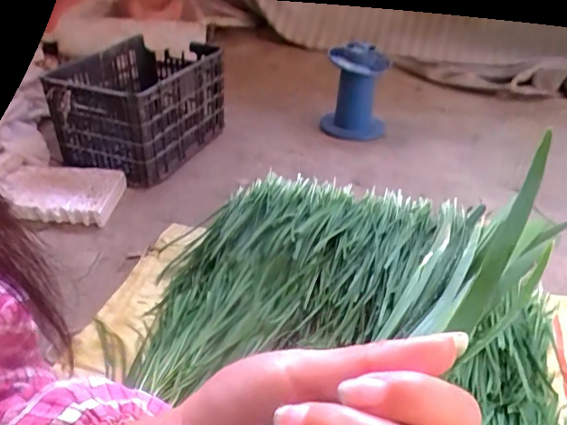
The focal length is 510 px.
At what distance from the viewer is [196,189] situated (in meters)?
1.609

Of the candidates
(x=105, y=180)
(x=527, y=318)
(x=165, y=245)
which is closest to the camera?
(x=527, y=318)

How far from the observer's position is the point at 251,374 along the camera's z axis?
0.155m

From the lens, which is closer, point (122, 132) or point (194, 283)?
point (194, 283)

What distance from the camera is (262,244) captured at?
3.653ft

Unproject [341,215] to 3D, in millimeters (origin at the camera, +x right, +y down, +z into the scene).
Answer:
(136, 8, 1195)

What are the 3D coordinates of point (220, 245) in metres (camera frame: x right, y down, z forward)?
(-0.142, 0.074, 1.138)

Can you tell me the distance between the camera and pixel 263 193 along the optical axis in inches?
48.55

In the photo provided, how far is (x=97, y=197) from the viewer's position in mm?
1409

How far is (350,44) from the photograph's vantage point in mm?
2045

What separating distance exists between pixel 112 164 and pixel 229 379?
1.425m

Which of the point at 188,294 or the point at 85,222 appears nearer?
the point at 188,294

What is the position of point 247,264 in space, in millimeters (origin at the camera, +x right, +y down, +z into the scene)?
(-72, 105, 1015)

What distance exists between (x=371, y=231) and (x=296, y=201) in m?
0.198

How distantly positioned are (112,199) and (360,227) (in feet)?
2.347

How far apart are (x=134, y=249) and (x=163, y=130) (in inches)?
16.17

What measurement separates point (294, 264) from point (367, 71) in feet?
3.568

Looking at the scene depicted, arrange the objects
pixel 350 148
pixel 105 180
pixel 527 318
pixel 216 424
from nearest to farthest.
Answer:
pixel 216 424 < pixel 527 318 < pixel 105 180 < pixel 350 148

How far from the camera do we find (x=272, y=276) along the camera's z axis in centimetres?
100.1

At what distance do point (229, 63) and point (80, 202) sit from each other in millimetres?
1374

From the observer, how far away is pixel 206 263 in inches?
42.47

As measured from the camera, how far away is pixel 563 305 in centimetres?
117.5

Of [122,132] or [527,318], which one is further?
[122,132]
